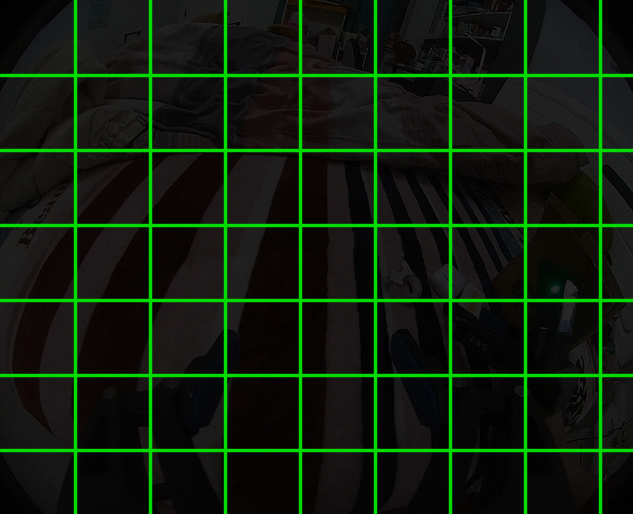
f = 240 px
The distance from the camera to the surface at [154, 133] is 31.5 centimeters.
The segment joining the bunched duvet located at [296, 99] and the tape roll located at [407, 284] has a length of 36.7 centimeters.
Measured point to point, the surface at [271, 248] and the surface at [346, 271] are 8.3 centimeters apart.
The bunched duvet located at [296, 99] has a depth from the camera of 36.1 centimeters.
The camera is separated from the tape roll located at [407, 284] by 26.3 centimeters.
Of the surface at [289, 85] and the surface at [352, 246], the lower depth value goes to the surface at [352, 246].
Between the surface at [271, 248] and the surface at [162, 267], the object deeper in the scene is the surface at [271, 248].
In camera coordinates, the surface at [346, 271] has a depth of 25.8 centimeters.
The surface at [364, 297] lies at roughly 24.3 centimeters from the camera.
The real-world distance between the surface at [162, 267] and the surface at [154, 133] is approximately 29.8 centimeters.
